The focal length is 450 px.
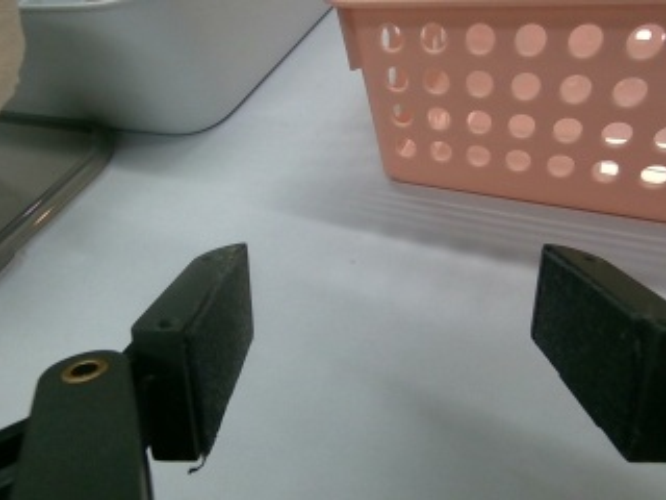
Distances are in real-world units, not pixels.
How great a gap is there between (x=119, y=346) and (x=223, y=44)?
0.555ft

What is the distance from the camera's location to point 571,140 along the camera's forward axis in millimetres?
150

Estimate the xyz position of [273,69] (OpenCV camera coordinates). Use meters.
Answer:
(-0.039, -0.121, 0.306)

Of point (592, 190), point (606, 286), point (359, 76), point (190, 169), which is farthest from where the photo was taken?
point (359, 76)

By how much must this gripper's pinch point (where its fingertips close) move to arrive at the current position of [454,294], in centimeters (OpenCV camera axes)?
(2.9, 1.0, 4.8)

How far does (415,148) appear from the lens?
186 mm

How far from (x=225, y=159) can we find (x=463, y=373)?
17.0 centimetres

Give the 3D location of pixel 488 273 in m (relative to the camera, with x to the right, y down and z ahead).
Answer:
(0.057, 0.009, 0.163)

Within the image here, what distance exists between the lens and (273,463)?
0.135m

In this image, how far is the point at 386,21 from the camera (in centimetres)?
14.6

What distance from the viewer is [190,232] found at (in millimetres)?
213

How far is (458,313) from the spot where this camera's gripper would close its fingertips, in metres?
0.054

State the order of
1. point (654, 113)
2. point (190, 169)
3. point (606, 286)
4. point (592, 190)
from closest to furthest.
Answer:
point (606, 286)
point (654, 113)
point (592, 190)
point (190, 169)

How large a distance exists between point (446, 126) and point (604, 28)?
0.060 m

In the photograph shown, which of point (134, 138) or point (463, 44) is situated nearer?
point (463, 44)

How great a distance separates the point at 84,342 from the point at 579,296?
6.95 inches

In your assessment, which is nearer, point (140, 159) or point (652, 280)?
point (652, 280)

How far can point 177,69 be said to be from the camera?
23.8 cm

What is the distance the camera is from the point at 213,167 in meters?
0.244

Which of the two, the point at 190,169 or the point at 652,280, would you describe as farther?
the point at 190,169

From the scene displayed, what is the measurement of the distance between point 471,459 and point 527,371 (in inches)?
1.27

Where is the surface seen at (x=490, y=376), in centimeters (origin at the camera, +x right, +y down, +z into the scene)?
(4.9, 3.9, 13.8)

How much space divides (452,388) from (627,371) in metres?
0.074

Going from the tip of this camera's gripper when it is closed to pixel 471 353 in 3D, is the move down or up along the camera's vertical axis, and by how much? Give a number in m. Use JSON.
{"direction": "down", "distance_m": 0.027}

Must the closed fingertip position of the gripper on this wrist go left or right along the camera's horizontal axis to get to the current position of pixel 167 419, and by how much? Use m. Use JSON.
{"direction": "left", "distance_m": 0.040}

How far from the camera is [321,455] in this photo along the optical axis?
13.3 centimetres

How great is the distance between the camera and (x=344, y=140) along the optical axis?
0.237 meters
